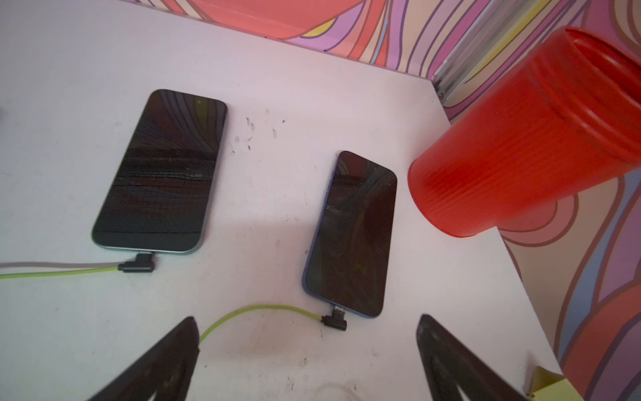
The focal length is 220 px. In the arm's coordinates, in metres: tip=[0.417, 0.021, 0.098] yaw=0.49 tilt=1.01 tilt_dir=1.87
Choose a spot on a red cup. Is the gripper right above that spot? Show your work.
Red cup: pixel (548, 137)
Spot straight below the gripper: (278, 332)
Gap right in the image ≈ 0.159 m
Gap up in the image ≈ 0.110 m
Image right, in the arm's axes = (cos(yaw), sin(yaw)) = (cos(0.49), sin(0.49)) = (0.882, 0.471)
Image up, in the arm's axes = (-sin(yaw), cos(yaw)) = (-0.471, 0.882)
Move = gap right * image right + gap up * image up = 0.159 * (0.882, 0.471) + 0.110 * (-0.471, 0.882) = (0.088, 0.172) m
Target = tip + move = (0.417, 0.021) + (0.088, 0.172) = (0.505, 0.193) m
Distance to move = sqrt(0.088^2 + 0.172^2) = 0.193 m
Lined up (within 0.02 m)? 0.193 >= 0.02, so no
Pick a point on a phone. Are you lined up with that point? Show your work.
Phone: pixel (152, 215)
Spot straight below the gripper: (278, 332)
Gap right in the image ≈ -0.102 m
Gap up in the image ≈ 0.072 m
Image right, in the arm's axes = (cos(yaw), sin(yaw)) = (cos(0.49), sin(0.49)) = (0.882, 0.471)
Image up, in the arm's axes = (-sin(yaw), cos(yaw)) = (-0.471, 0.882)
Move = gap right * image right + gap up * image up = -0.102 * (0.882, 0.471) + 0.072 * (-0.471, 0.882) = (-0.124, 0.015) m
Target = tip + move = (0.417, 0.021) + (-0.124, 0.015) = (0.293, 0.036) m
Distance to move = sqrt((-0.124)^2 + 0.015^2) = 0.125 m
Lined up (within 0.02 m)? 0.125 >= 0.02, so no
